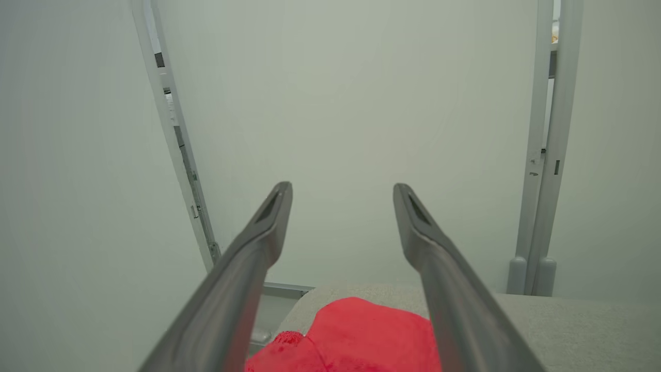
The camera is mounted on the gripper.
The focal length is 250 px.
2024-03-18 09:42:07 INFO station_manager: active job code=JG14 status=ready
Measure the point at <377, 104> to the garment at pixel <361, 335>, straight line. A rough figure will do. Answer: About 515 millimeters.
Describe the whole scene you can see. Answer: Two grey gripper fingers reach into the view above a grey speckled surface with red fabric on it. Behind them are plain pale panels held in grey metal frames, with narrow gaps between some of the panels.
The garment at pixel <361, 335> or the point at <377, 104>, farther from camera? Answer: The point at <377, 104>.
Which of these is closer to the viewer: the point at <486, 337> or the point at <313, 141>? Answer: The point at <486, 337>.
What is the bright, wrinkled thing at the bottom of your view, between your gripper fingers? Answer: It looks like a piece of red fabric, possibly a garment.
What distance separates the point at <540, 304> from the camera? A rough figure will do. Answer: About 359 millimeters.
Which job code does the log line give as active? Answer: The active job code is JG14.
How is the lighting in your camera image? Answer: The lighting is soft and fairly even, with no harsh shadows.
